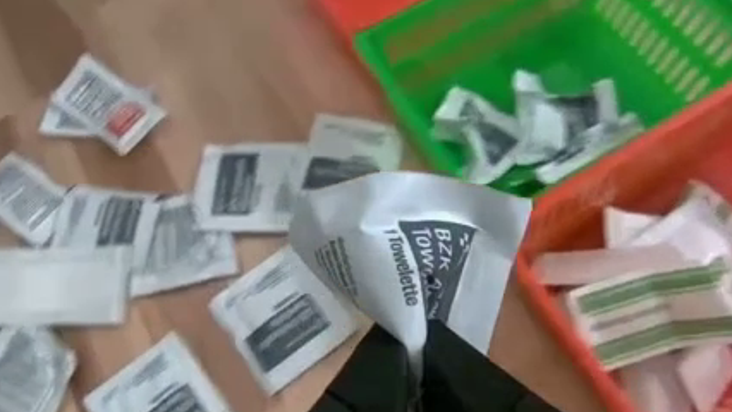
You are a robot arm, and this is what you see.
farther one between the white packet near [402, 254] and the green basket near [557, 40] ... the green basket
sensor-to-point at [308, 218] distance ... 11.4 cm
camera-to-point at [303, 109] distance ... 31.2 cm
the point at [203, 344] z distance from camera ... 26.0 cm
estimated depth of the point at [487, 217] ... 11.3 cm
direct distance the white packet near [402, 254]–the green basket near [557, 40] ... 24.8 cm
